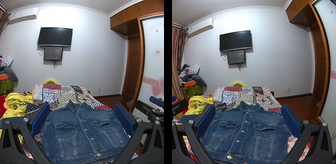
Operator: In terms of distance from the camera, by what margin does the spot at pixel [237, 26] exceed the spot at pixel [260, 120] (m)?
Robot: approx. 1.00 meters
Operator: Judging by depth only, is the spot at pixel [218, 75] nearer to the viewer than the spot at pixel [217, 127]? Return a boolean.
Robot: false
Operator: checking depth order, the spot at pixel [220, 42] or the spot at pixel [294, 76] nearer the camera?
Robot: the spot at pixel [220, 42]
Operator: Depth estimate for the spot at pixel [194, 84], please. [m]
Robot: approx. 1.36 meters
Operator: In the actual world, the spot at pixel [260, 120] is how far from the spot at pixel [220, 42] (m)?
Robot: approx. 1.74 meters
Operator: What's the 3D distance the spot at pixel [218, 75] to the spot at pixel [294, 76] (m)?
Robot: approx. 1.88 meters
